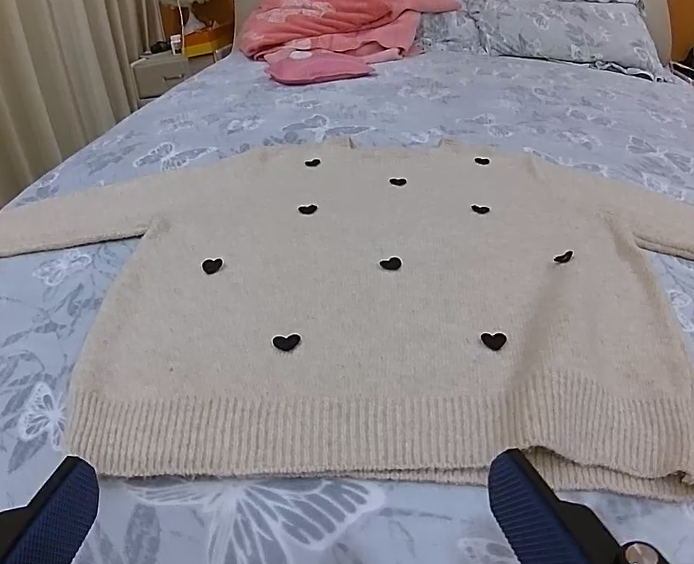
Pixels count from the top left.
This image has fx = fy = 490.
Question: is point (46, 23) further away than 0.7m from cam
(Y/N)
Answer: Y

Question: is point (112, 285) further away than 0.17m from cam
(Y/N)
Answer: Y

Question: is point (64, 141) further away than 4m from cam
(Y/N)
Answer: N

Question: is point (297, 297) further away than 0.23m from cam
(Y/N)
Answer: Y

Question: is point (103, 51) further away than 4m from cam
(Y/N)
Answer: N

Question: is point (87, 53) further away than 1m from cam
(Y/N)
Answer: Y

